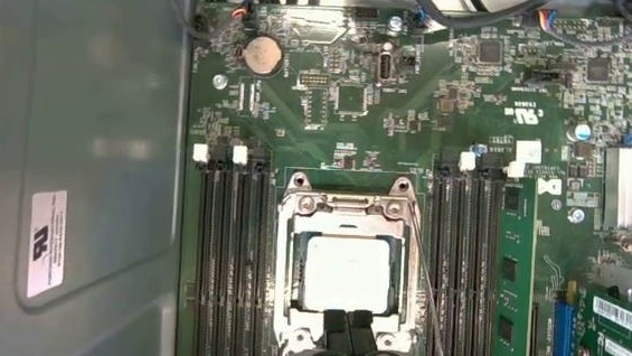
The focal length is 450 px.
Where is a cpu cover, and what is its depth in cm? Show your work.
Position in the image: (343, 207)
Endpoints: (277, 264), (419, 268)
Size in the image = sqrt((419 - 277)**2 + (268 - 264)**2) = 142 px
Actual size ~ 7.5 cm
Distance = focal length * actual size / size in the image = 450 * 7.5 / 142 = 23.8 cm
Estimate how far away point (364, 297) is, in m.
0.229
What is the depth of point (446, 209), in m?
0.235
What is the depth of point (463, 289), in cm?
23.4
